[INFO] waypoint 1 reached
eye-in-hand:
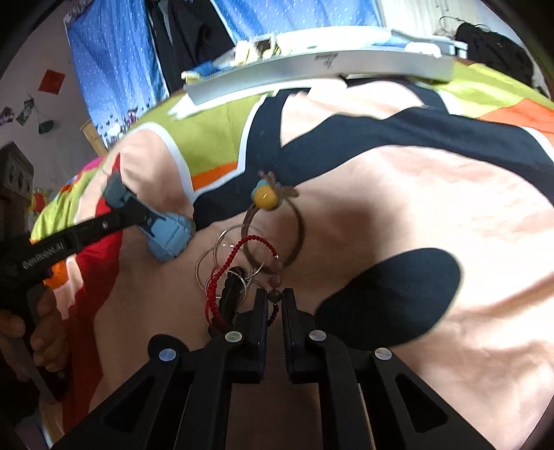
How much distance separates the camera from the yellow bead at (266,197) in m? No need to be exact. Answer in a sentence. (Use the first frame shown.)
Measured from the camera, the yellow bead at (266,197) is 0.16 metres away.

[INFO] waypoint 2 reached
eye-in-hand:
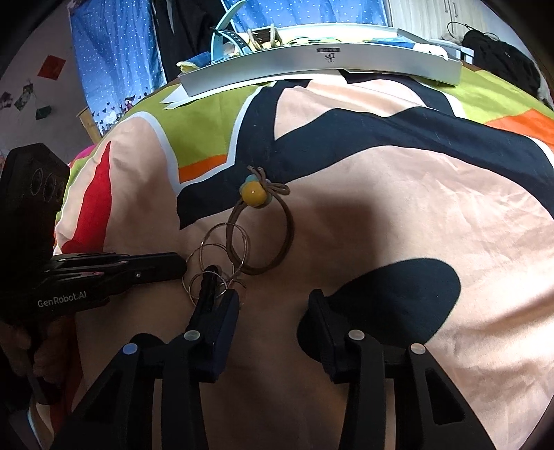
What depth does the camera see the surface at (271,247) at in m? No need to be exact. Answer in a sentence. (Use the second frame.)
Measured from the camera, the surface at (271,247) is 0.14 metres away.

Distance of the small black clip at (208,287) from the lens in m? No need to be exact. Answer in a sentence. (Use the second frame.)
The range from the camera to the small black clip at (208,287) is 0.14 metres.

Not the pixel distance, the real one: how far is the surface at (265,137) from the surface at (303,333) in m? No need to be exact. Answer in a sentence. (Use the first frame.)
The distance from the surface at (265,137) to the surface at (303,333) is 0.17 metres.

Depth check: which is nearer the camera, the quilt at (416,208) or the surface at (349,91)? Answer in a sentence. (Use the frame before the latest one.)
Depth-wise, of the quilt at (416,208) and the surface at (349,91), the nearer is the quilt at (416,208).

